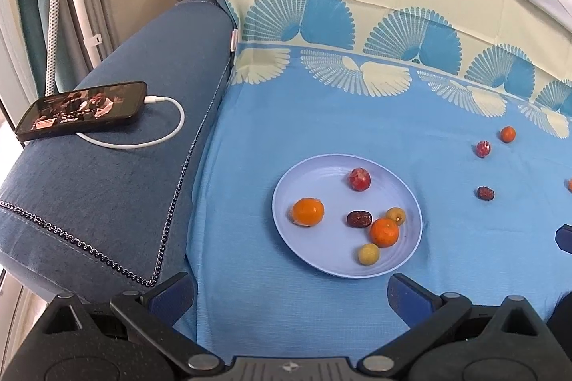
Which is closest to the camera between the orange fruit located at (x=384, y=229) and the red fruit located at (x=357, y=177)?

the orange fruit

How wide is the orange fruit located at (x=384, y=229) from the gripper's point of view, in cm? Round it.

about 4 centimetres

